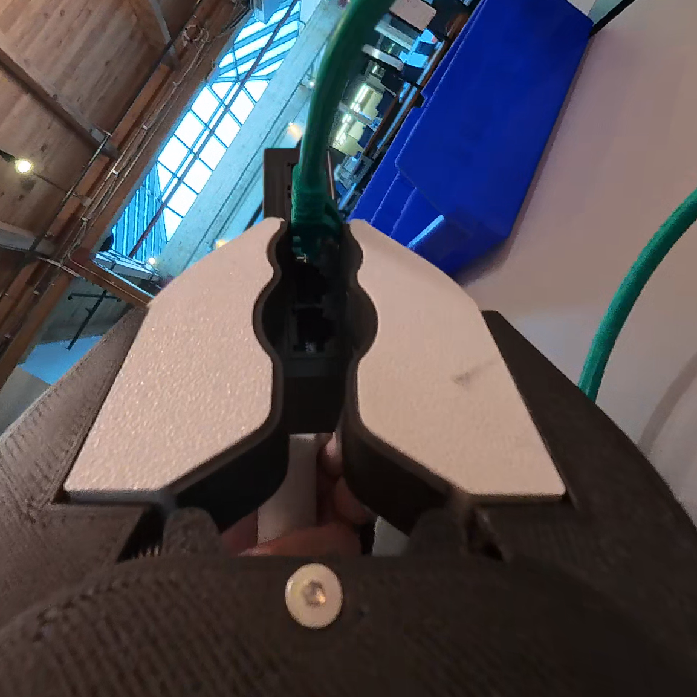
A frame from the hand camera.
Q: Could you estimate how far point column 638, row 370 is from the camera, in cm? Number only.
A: 18.8
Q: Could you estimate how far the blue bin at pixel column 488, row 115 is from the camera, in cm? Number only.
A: 36.6
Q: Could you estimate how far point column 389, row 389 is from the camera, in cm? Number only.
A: 8.1
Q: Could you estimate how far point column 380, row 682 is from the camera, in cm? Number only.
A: 5.1
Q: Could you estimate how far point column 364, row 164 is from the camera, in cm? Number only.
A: 464.0
